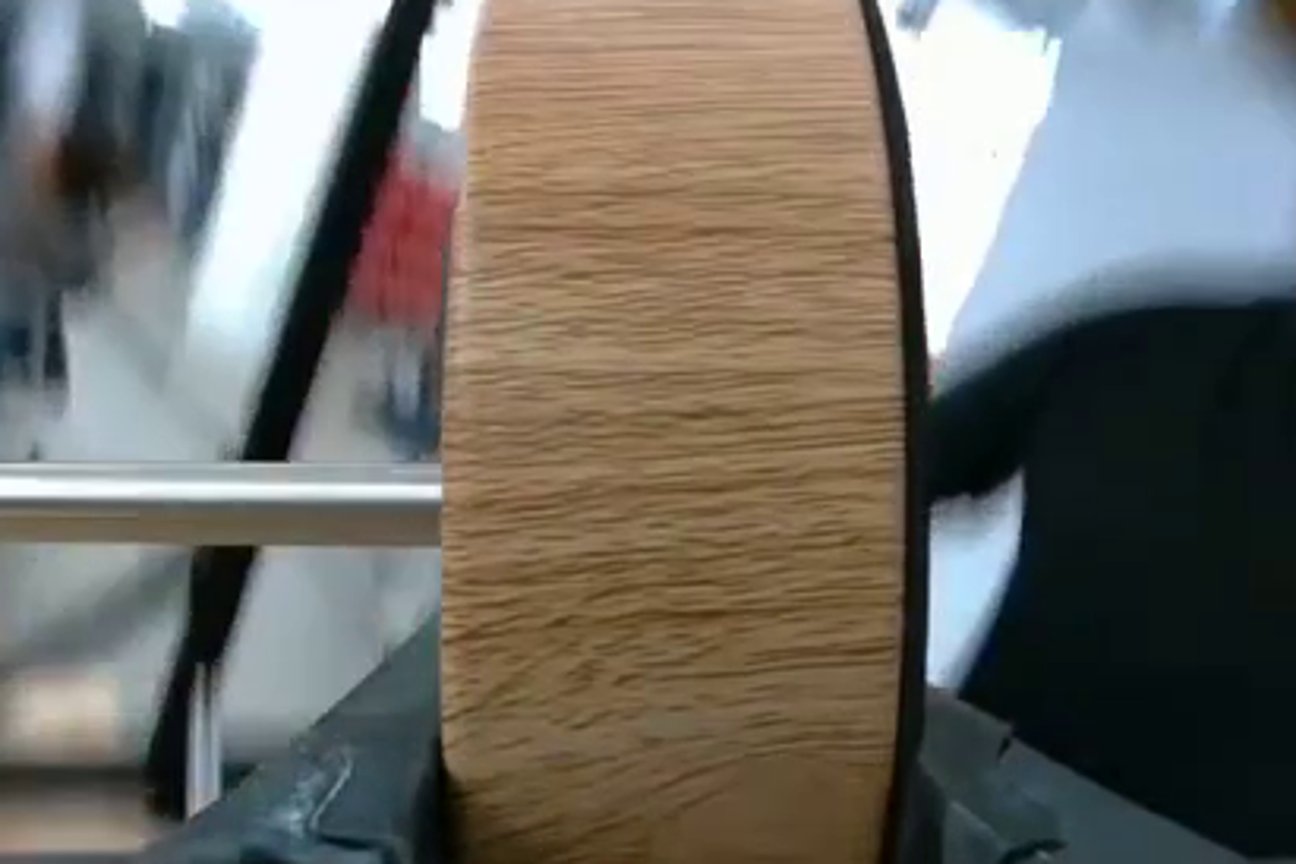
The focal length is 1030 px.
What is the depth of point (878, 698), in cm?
7.3
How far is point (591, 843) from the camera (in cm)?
7.2
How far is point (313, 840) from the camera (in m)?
0.061
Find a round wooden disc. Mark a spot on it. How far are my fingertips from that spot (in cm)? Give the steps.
Where the fingertips would meet: pixel (644, 661), depth: about 11.0 cm
Round wooden disc: pixel (679, 521), depth: about 7.3 cm
Forward = object depth - fingertip depth = 7.3 - 11.0 = -3.7 cm
Right of the fingertips: about -0.1 cm
Down from the fingertips: about -1.6 cm
Total distance = sqrt(forward^2 + right^2 + down^2) = sqrt((-3.7)^2 + (-0.1)^2 + (-1.6)^2) = 4.0 cm
